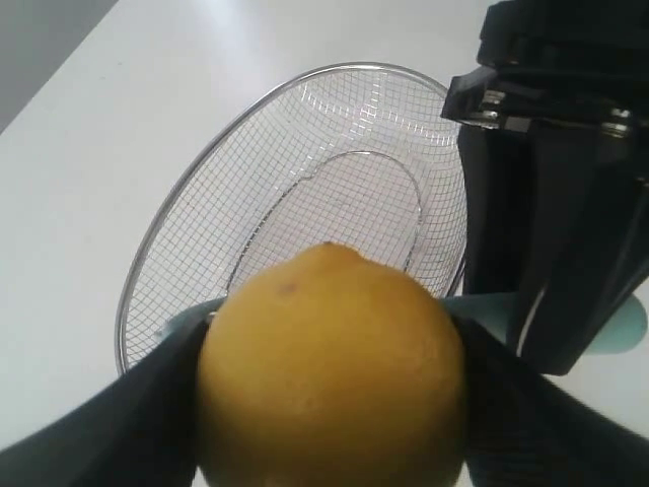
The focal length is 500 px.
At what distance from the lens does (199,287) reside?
15.40 inches

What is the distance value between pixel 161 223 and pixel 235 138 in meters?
0.091

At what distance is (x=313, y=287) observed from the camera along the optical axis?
0.092 metres

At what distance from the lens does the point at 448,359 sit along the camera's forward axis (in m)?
0.092

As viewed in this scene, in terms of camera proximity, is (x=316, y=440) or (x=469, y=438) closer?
(x=316, y=440)

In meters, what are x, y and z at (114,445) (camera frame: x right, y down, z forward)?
(-0.028, 0.030, 0.068)

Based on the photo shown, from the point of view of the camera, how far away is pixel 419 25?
1.639 ft

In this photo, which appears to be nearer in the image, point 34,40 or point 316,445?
point 316,445

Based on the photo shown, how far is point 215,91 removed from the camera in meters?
0.517

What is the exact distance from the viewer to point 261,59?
0.525 meters

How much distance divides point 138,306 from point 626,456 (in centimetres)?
33.1

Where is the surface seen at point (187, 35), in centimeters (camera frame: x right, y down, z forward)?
(-15.5, -21.2, 57.4)

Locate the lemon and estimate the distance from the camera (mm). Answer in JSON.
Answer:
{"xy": [336, 375], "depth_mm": 81}

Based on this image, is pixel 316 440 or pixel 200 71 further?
pixel 200 71

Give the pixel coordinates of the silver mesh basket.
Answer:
(142,273)

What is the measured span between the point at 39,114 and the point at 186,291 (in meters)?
0.327

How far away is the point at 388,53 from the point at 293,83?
0.129 meters

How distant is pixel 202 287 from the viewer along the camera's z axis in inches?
15.45

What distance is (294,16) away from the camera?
1.798 feet
